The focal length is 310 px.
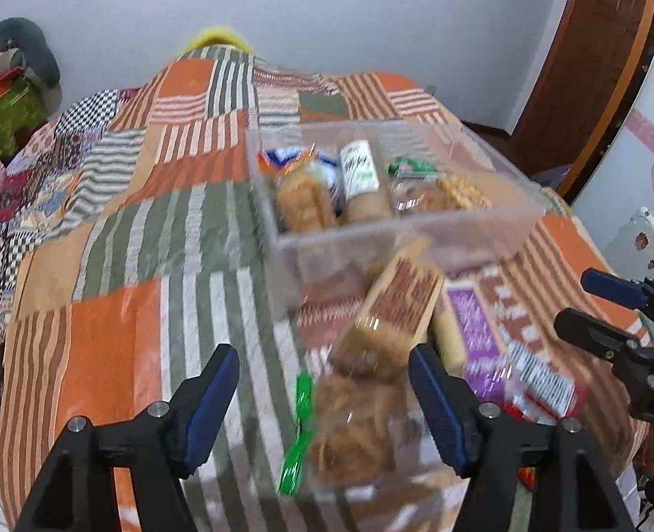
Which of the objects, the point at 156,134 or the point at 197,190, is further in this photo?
the point at 156,134

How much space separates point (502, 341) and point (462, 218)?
89 mm

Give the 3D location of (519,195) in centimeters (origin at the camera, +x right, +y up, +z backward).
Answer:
(19.6, 7.2, -25.9)

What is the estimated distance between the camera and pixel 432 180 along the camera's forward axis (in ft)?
0.932

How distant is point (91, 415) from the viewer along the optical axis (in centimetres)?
16.0

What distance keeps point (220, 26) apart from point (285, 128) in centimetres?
134.6

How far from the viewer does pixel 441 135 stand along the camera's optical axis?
12.55 inches

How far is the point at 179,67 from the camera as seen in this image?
1.846ft

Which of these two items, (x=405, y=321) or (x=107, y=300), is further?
(x=107, y=300)

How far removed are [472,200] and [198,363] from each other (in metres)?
0.284

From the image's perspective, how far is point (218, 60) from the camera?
1.999 ft

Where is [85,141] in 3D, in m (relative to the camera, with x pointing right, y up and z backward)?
(-0.713, 0.372, -0.633)

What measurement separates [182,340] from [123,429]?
0.515 feet

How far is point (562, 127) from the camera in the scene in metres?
1.428

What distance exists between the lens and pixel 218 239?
26.7cm

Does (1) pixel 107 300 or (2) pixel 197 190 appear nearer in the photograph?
(1) pixel 107 300

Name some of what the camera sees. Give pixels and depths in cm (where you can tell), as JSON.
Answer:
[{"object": "brown biscuit pack", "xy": [393, 301], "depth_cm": 16.6}, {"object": "green tie", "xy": [303, 398]}, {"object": "purple-labelled pack", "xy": [471, 320], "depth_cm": 17.8}, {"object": "wooden door", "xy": [587, 48]}, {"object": "striped quilt", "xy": [127, 266], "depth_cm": 23.9}, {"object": "clear plastic bin", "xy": [404, 235]}]

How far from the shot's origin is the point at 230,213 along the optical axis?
0.944ft
